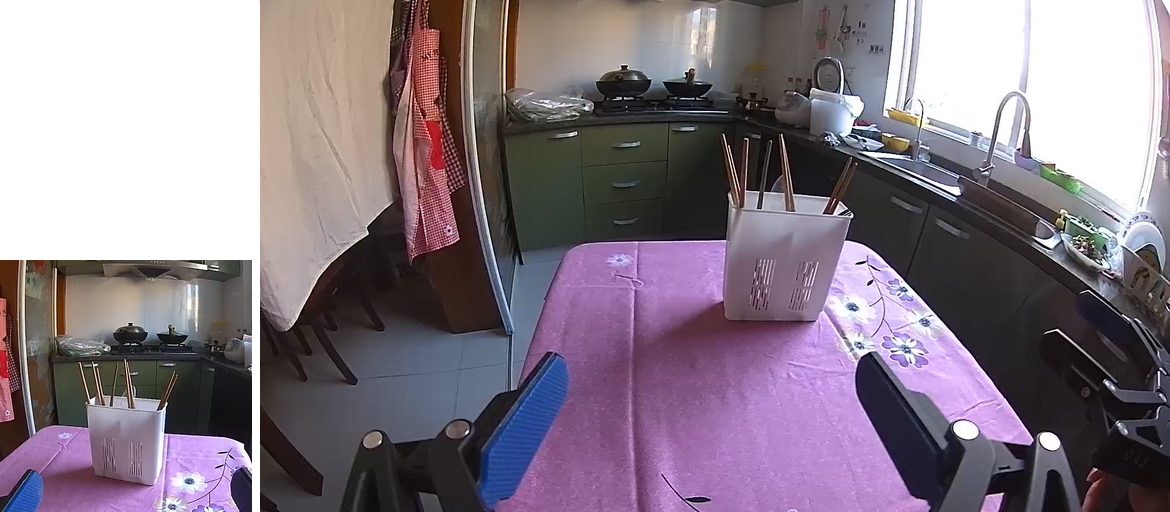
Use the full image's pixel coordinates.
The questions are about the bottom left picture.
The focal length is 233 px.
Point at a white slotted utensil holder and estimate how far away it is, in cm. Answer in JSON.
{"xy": [127, 441], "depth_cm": 41.8}
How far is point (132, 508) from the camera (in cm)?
37.8
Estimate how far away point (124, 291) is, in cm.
219.0
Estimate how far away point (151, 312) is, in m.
2.28
